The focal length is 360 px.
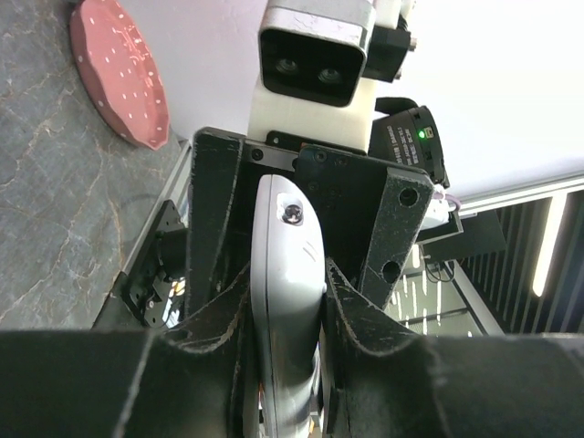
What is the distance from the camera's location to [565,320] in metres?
2.60

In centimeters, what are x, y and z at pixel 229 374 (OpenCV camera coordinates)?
(-1.3, 2.9, 6.6)

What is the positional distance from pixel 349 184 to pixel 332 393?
0.09 metres

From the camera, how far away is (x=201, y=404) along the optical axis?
0.186 ft

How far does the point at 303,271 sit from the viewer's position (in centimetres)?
9.5

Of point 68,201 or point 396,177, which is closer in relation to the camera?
point 396,177

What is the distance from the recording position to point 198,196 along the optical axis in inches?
5.94

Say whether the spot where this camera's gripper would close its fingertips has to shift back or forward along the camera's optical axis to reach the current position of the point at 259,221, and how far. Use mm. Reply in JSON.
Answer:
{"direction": "back", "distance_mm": 48}

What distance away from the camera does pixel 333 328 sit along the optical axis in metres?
0.09

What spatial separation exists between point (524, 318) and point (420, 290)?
3.243ft

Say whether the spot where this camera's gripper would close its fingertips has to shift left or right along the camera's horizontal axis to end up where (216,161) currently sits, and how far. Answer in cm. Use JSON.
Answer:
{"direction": "left", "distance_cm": 3.2}

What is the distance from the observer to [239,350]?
77 mm

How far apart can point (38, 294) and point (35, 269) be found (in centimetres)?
1.9

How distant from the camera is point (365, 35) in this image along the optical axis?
0.13 metres

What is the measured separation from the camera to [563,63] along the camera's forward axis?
66.1cm

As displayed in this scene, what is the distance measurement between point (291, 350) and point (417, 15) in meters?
0.67

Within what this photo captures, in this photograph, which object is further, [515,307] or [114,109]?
[515,307]

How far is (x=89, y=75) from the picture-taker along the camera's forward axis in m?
0.38

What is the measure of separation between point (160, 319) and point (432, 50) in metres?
0.62

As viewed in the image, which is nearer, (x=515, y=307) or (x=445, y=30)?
(x=445, y=30)

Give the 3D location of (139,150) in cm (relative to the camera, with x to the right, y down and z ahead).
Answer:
(-21.8, -9.6, 48.9)

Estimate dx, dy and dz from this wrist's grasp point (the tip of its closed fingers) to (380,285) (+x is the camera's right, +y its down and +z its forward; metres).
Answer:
(0.038, 0.009, 0.005)

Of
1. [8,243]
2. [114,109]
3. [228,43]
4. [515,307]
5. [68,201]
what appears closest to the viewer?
[8,243]

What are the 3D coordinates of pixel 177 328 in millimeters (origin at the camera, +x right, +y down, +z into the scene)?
(-27, 24, 79)

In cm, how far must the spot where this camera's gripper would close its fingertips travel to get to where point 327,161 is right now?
4.9

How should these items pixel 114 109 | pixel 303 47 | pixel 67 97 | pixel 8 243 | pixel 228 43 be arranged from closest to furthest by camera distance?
1. pixel 303 47
2. pixel 8 243
3. pixel 67 97
4. pixel 114 109
5. pixel 228 43

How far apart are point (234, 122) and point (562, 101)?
2.146 ft
